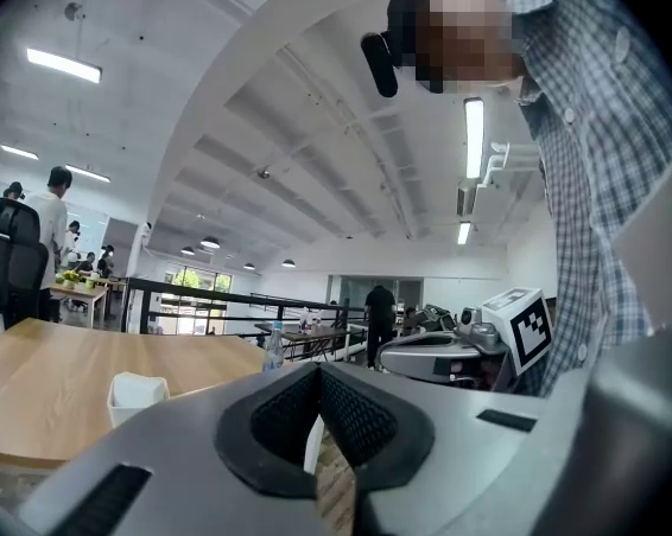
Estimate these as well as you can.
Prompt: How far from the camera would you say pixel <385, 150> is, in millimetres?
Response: 2388 millimetres

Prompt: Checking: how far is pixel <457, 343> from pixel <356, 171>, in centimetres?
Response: 349.9 centimetres

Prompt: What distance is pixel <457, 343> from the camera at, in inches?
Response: 6.6 inches

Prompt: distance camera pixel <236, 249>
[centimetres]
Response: 578.1 centimetres

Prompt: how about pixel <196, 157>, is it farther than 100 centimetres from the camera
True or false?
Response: true

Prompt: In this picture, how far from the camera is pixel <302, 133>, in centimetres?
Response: 233.7 centimetres

